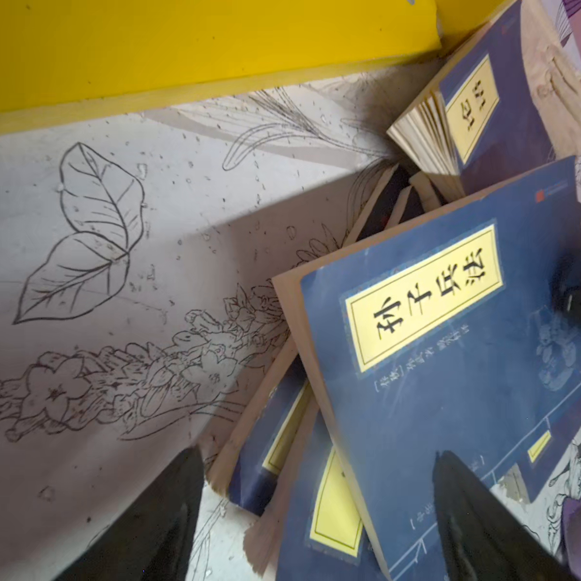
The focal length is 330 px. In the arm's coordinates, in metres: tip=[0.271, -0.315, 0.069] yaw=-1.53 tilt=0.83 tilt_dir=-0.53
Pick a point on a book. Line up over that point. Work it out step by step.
Book: at (443, 358)
Spot straight below the gripper: (260, 440)
Offset right in the image ≈ 0.076 m
Offset up in the image ≈ 0.029 m
Image right, in the arm's axes = (cos(yaw), sin(yaw)) = (cos(-1.53), sin(-1.53)) = (0.041, -0.999)
Image up, in the arm's axes = (-sin(yaw), cos(yaw)) = (0.999, 0.041)
Move = offset right × image right + offset up × image up = 0.076 × (0.041, -0.999) + 0.029 × (0.999, 0.041) = (0.032, -0.075) m
Goal = tip + move = (0.271, -0.315) + (0.032, -0.075) = (0.303, -0.390) m
Length of the move = √(0.032² + (-0.075)²) = 0.082 m
Lined up before the move (within 0.02 m)? 0.082 ≥ 0.02, so no
